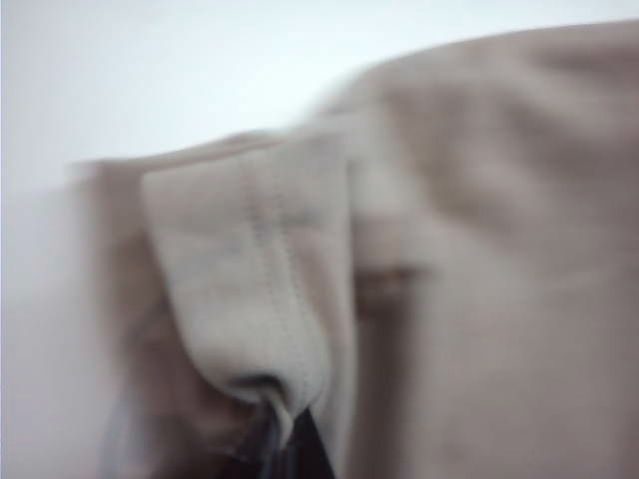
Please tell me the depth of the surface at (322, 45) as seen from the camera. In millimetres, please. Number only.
151
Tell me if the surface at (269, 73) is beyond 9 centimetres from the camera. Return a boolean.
True
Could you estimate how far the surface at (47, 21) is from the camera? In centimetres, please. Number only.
13.0
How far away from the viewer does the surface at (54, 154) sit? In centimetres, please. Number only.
13.0
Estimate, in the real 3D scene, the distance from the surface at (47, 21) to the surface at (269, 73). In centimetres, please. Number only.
6.4
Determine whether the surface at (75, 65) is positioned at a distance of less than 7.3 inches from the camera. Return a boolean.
True
